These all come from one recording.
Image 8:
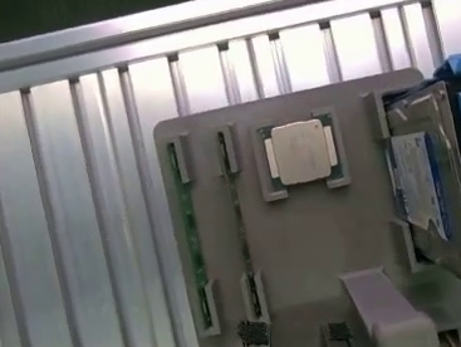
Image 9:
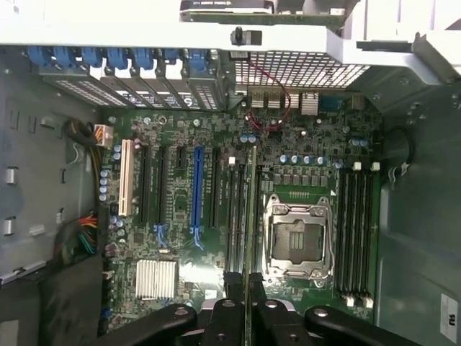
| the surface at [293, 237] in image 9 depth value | 0.320 meters |
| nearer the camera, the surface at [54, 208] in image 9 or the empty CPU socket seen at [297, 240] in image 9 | The surface at [54, 208] in image 9 |
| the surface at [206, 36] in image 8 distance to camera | 0.382 meters |
